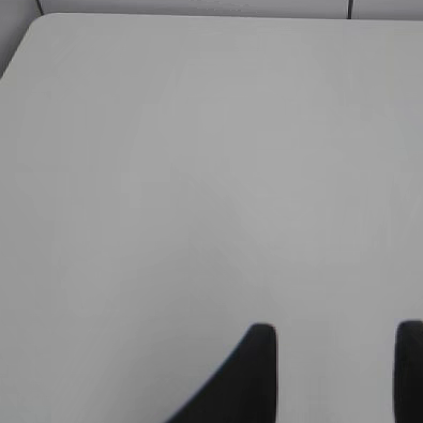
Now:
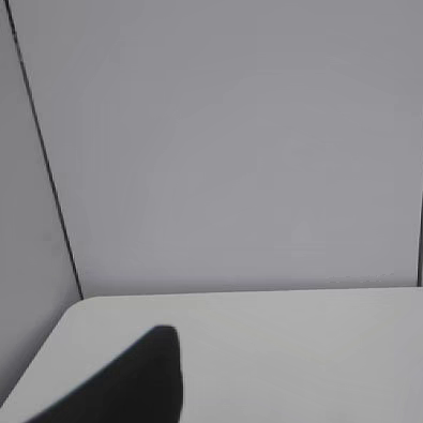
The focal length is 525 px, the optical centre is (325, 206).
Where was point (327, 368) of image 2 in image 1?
[267, 71]
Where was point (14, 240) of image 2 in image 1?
out of view
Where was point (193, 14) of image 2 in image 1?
out of view
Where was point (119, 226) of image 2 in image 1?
out of view
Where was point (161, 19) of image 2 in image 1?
out of view
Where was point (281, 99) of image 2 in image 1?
out of view
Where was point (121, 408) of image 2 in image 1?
on the gripper
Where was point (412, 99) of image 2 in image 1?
out of view
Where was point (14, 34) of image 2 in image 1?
out of view
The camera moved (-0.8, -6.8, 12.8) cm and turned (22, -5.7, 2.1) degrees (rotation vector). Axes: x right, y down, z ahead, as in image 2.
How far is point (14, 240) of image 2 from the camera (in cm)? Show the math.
Same point in image 1: out of view, so can't triangulate
Depth ≈ 53.9 cm
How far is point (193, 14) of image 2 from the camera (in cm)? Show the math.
Same point in image 1: out of view, so can't triangulate
Depth ≈ 52.6 cm
